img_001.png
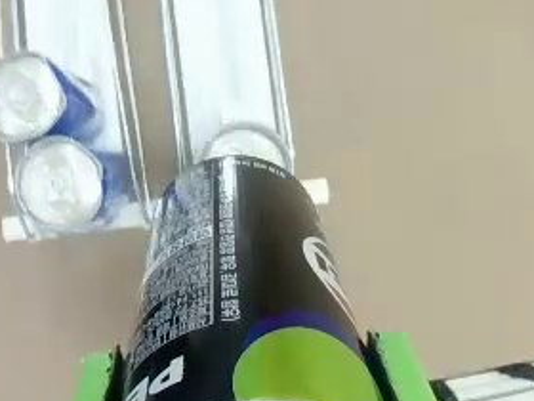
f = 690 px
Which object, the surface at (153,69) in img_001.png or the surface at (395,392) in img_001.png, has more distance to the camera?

For the surface at (153,69) in img_001.png versus the surface at (395,392) in img_001.png, the deeper object is the surface at (153,69) in img_001.png.

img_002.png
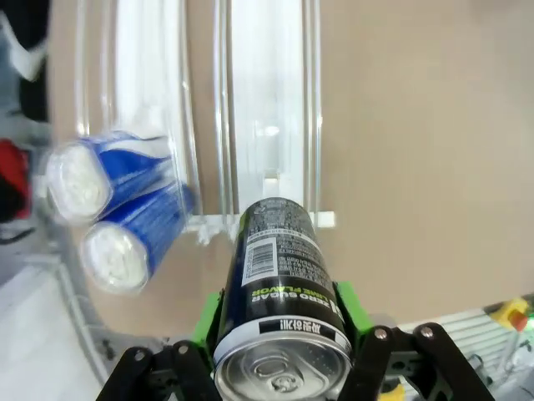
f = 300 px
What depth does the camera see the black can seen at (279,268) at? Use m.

The distance from the camera to the black can seen at (279,268) comes out to 0.127m.

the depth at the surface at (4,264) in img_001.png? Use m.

The surface at (4,264) in img_001.png is at a depth of 0.508m.

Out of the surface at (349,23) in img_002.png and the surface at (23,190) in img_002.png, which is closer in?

Of the surface at (23,190) in img_002.png and the surface at (349,23) in img_002.png, the one nearer the lens is the surface at (349,23) in img_002.png.

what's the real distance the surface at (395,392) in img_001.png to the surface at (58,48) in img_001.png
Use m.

The surface at (395,392) in img_001.png and the surface at (58,48) in img_001.png sit about 0.447m from each other.

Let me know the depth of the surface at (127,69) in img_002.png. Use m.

The range from the camera to the surface at (127,69) in img_002.png is 0.250m.

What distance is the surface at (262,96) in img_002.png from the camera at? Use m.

Relative to the camera, the surface at (262,96) in img_002.png sits at a depth of 0.265m.

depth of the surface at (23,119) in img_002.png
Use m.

From the lens, the surface at (23,119) in img_002.png is about 1.057m away.

